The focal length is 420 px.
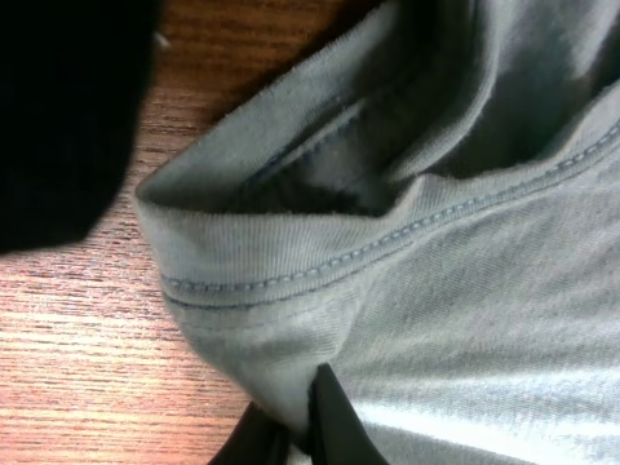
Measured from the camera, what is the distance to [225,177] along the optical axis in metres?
0.079

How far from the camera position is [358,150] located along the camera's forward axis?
0.078 meters

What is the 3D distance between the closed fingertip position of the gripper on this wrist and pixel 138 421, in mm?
42

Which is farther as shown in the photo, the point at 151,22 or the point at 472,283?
the point at 472,283

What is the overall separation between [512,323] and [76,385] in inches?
4.00

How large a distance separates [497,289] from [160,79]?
0.079 meters

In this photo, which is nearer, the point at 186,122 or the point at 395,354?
the point at 186,122

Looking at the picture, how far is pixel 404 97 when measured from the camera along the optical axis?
0.075 metres

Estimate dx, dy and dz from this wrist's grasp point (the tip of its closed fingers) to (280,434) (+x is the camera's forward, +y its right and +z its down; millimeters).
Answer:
(-31, -2, -3)

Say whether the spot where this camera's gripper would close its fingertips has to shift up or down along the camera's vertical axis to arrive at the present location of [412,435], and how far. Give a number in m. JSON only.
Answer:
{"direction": "down", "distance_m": 0.018}

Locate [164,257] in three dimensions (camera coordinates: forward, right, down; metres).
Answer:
(0.085, -0.030, 0.005)

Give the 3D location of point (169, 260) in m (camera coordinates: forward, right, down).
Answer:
(0.085, -0.029, 0.006)

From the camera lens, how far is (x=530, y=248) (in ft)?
0.288

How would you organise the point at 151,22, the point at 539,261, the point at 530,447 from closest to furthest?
1. the point at 151,22
2. the point at 539,261
3. the point at 530,447

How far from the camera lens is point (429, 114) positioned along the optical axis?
7.6 centimetres

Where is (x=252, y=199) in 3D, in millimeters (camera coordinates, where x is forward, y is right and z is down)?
(81, -11, -6)

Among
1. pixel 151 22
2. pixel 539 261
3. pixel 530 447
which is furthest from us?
pixel 530 447

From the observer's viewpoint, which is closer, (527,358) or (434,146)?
(434,146)

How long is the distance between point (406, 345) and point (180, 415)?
5.7 cm

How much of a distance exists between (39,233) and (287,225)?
0.049 metres

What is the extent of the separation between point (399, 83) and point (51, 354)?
0.094 metres

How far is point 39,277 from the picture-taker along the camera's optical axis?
0.282 feet

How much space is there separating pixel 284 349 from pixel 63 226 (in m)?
0.051

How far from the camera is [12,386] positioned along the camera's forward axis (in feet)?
0.318

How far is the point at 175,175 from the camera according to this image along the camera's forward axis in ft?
0.256

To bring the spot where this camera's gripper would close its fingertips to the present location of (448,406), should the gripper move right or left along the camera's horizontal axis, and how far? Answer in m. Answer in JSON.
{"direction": "right", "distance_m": 0.036}

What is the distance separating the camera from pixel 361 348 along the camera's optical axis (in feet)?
0.312
